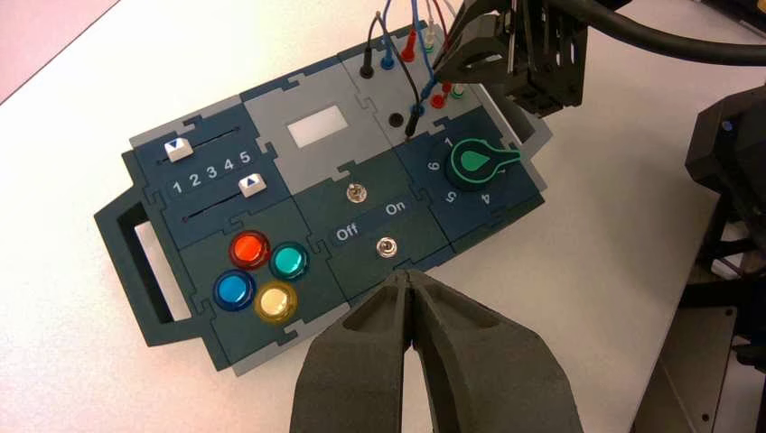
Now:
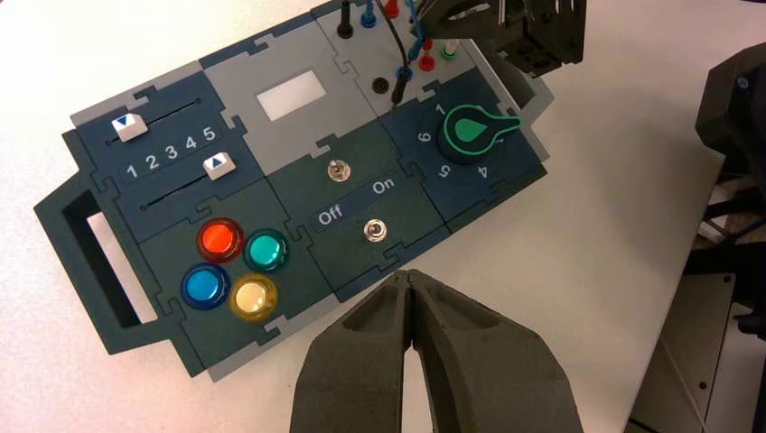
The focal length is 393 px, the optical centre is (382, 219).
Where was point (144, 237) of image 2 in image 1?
[184, 245]
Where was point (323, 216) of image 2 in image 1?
[341, 232]
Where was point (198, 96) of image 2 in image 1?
[237, 125]
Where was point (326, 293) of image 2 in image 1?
[340, 301]
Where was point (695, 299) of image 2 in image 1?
[698, 332]
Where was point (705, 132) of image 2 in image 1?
[694, 169]
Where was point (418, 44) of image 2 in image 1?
[430, 85]
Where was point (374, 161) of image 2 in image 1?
[388, 186]
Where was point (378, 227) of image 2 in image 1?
[389, 244]
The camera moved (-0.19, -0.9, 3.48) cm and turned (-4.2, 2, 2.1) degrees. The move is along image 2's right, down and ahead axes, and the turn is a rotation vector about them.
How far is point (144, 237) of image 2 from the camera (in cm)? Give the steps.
Same point in image 1: (184, 245)
Lens distortion: small
Without the rotation = (184, 245) rotated by (4.2, -2, -2.1) degrees = (168, 224)
Parallax in x = 168 - 144 = 24 px
Pixels from centre = 168 - 382 = -214 px
Depth = (focal length * move right - pixels from centre * move ahead) / parallax = (393 * (-0.19) - (-214) * 3.48) / 24 = (-74.67 - (-744.72)) / 24 = 670.05 / 24 = 27.9 cm
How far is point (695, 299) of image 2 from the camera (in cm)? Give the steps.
Same point in image 1: (698, 332)
Lens distortion: small
Without the rotation = (698, 332) rotated by (4.2, -2, -2.1) degrees = (674, 288)
Parallax in x = 674 - 695 = -21 px
Pixels from centre = 674 - 382 = 292 px
Depth = (focal length * move right - pixels from centre * move ahead) / parallax = (393 * (-0.19) - 292 * 3.48) / (-21) = (-74.67 - 1016.16) / (-21) = -1090.83 / (-21) = 51.9 cm
